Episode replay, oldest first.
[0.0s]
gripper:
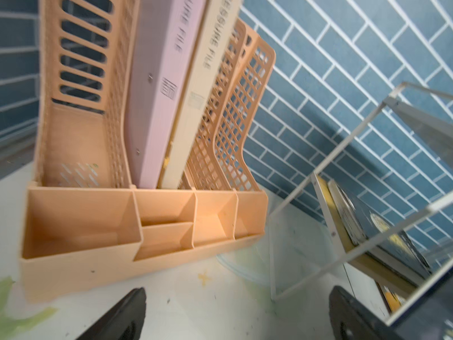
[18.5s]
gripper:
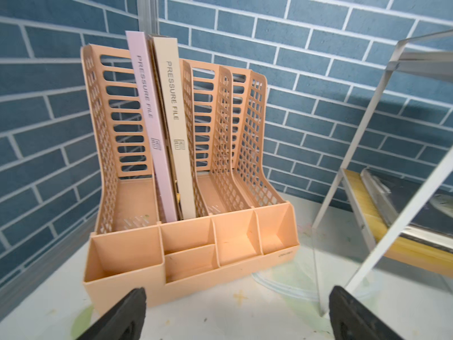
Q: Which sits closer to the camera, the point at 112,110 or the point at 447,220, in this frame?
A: point at 447,220
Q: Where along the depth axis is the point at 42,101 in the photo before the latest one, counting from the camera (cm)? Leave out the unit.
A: 24.1
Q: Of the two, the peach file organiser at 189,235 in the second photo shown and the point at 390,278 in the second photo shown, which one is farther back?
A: point at 390,278 in the second photo shown
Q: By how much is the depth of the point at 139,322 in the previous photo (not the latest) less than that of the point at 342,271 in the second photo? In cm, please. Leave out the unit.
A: 28.7
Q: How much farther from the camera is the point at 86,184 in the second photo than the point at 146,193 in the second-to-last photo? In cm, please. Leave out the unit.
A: 20.5
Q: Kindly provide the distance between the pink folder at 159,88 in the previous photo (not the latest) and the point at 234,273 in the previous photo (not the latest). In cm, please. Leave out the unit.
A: 29.9
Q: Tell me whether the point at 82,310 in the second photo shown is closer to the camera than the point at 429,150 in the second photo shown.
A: yep
